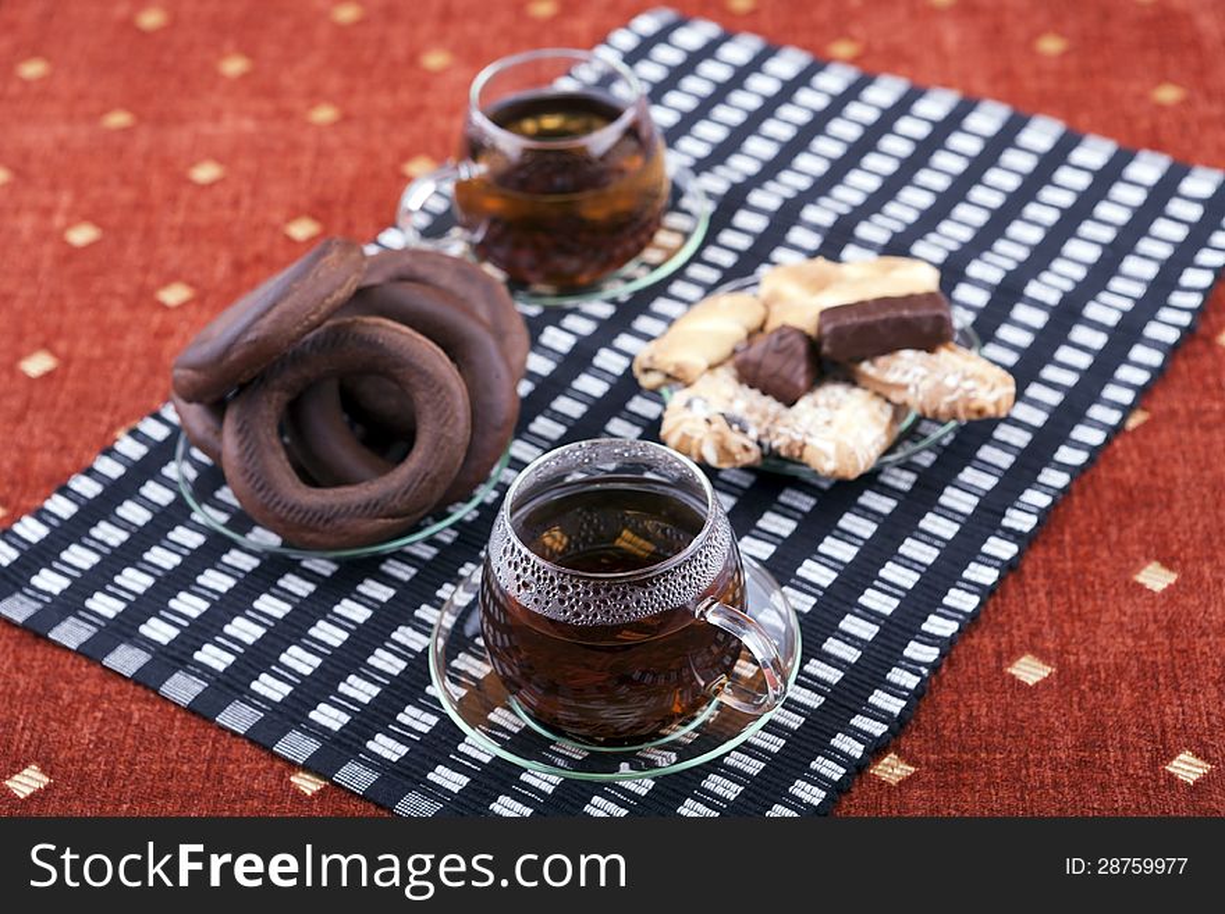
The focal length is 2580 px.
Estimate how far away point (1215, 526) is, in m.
1.035
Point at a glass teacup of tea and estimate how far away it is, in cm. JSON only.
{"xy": [621, 597], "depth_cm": 88.9}
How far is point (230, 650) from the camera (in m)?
1.000
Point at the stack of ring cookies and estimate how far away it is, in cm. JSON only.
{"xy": [355, 391], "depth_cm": 104.1}
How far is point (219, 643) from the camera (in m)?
1.003
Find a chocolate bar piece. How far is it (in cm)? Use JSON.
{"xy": [884, 326], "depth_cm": 103.4}
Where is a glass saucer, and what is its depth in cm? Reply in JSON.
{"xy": [570, 754], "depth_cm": 93.9}
